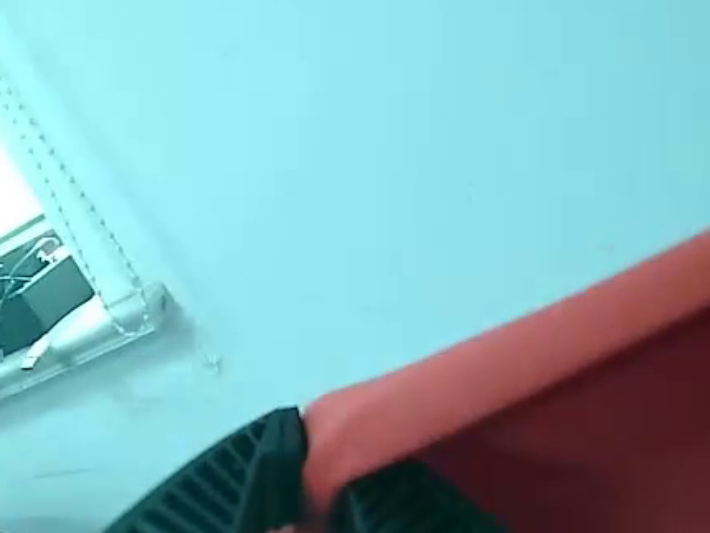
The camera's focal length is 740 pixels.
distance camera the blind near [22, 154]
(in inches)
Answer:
24.8 in
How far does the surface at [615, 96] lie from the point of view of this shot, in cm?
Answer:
53.0 cm
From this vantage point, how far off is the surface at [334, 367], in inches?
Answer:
25.8 in
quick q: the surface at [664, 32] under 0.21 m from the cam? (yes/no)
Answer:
no
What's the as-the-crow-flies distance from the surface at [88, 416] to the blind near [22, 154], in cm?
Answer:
26.4 cm
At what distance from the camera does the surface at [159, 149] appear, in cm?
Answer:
61.3 cm
